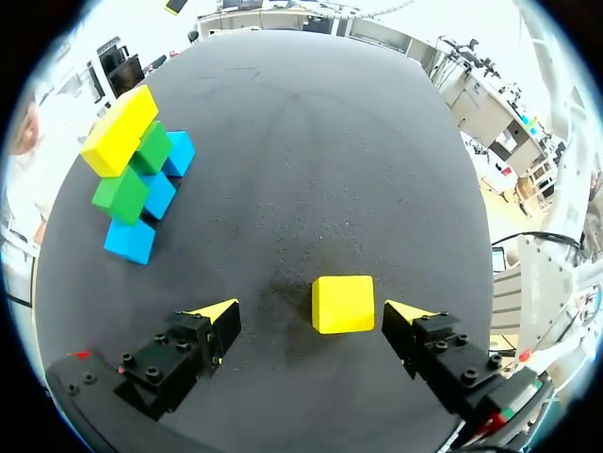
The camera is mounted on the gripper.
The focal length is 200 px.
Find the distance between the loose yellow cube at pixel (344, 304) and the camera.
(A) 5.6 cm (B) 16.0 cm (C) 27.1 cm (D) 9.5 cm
D
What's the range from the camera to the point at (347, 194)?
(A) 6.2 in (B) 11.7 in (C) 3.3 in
A
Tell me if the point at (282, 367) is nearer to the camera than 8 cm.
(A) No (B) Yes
A
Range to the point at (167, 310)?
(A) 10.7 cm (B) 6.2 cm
A
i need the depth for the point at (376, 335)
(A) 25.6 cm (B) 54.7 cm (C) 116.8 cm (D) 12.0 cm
D
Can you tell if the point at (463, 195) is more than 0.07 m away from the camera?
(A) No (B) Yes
B
